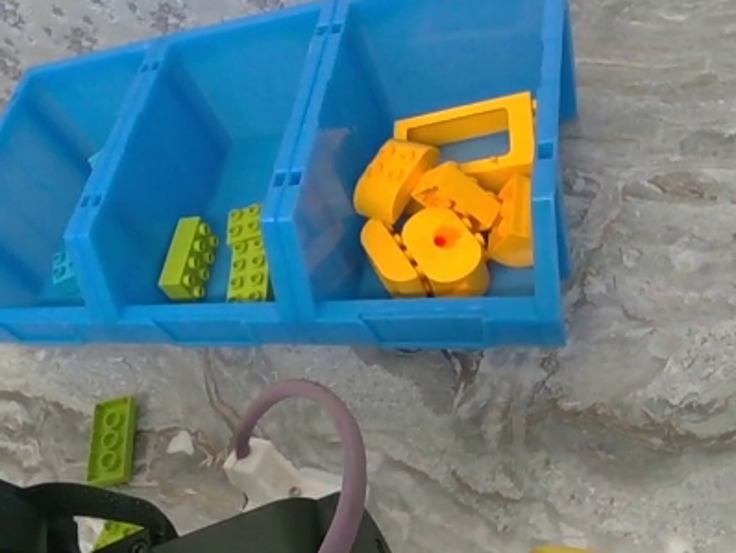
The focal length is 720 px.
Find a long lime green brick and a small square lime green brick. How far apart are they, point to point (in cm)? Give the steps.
Long lime green brick: at (195, 243), depth ≈ 55.5 cm
Small square lime green brick: at (111, 437), depth ≈ 52.0 cm
Gap across the image ≈ 15.4 cm
Depth gap = 55.5 - 52.0 = 3.5 cm
Distance = √(gap across the image² + depth gap²) = √(15.4² + 3.5²) = 15.8 cm
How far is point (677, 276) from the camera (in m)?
0.421
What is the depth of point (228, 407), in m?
0.504
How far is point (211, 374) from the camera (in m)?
0.524
